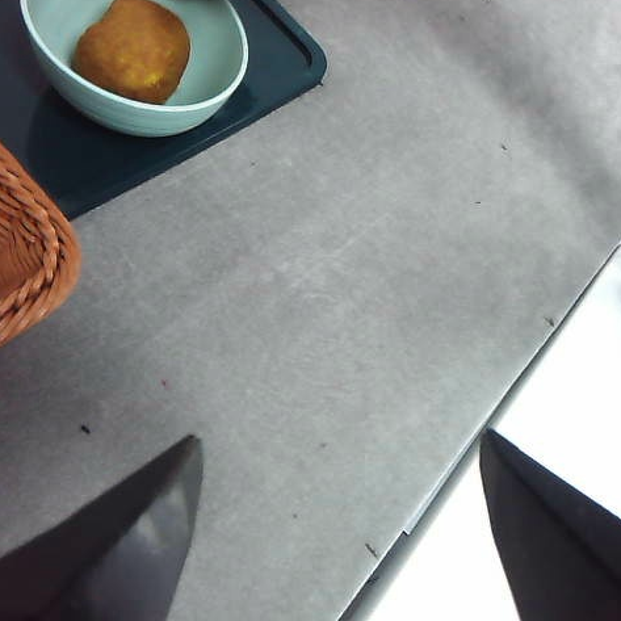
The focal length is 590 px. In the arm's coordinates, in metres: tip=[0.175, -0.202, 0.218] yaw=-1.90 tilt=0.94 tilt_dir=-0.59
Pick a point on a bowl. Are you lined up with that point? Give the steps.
Bowl: pixel (58, 16)
Going straight down, the gripper lands at: (206, 571)
Error right in the image ≈ -0.126 m
Error up in the image ≈ 0.285 m
Image right, in the arm's axes = (cos(yaw), sin(yaw)) = (cos(-1.90), sin(-1.90)) = (-0.323, -0.946)
Image up, in the arm's axes = (-sin(yaw), cos(yaw)) = (0.946, -0.323)
Move = error right × image right + error up × image up = -0.126 × (-0.323, -0.946) + 0.285 × (0.946, -0.323) = (0.310, 0.027) m
Goal = tip + move = (0.175, -0.202) + (0.310, 0.027) = (0.485, -0.175) m
Distance to move = √(0.310² + 0.027²) = 0.311 m
Lined up (within 0.02 m)? 0.311 ≥ 0.02, so no
